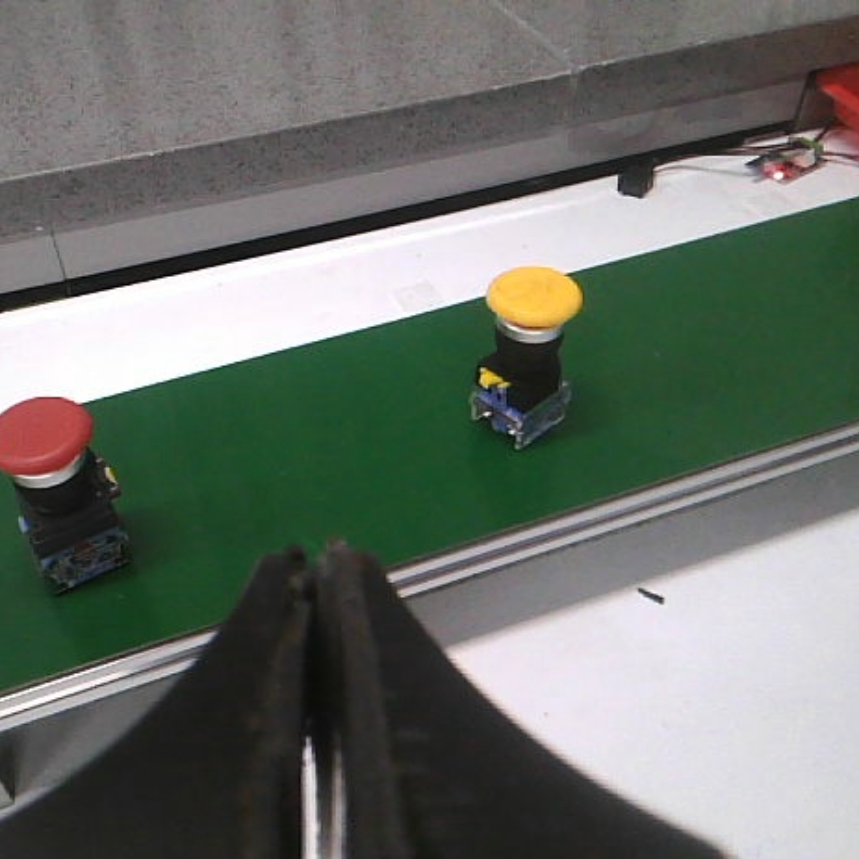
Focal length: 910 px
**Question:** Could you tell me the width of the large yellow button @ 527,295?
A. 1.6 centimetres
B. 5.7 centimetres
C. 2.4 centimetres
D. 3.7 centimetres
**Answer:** D. 3.7 centimetres

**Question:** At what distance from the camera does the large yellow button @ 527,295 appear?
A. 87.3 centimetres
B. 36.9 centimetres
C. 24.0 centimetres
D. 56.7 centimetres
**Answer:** B. 36.9 centimetres

